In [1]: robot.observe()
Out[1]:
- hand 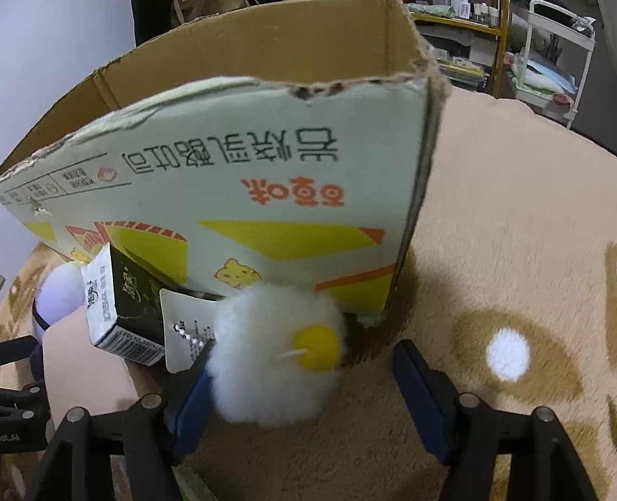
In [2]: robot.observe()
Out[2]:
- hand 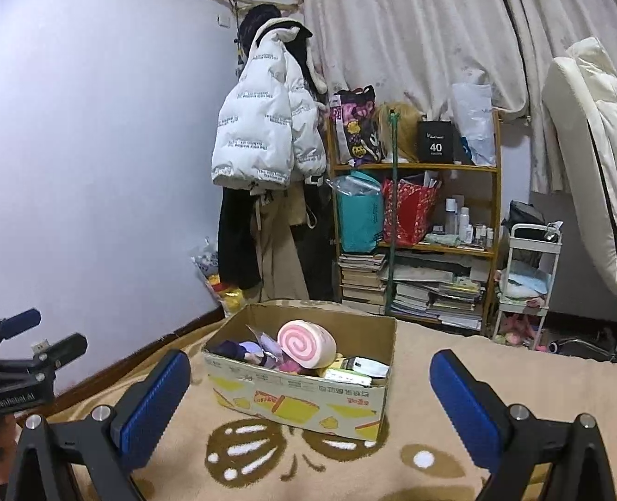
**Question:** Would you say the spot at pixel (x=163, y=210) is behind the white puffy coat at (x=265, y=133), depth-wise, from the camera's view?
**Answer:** Yes

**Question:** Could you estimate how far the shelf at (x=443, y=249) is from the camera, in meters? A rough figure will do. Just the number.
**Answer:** 1.04

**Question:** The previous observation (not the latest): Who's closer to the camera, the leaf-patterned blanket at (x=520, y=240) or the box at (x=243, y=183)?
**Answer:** box

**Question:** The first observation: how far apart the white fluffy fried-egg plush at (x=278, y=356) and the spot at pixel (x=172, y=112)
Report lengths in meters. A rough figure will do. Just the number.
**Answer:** 0.07

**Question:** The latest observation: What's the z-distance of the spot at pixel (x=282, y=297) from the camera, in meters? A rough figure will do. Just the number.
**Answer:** 1.35

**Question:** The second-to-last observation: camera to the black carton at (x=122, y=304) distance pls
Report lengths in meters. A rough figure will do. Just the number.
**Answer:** 0.09

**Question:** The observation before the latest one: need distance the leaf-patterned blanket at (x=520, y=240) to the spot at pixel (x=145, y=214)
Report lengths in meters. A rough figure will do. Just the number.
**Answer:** 0.19

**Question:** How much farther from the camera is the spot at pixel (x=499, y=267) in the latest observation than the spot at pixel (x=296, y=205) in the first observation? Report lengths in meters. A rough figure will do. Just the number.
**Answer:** 0.89

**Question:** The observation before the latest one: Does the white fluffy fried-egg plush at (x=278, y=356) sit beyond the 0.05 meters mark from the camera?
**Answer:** Yes

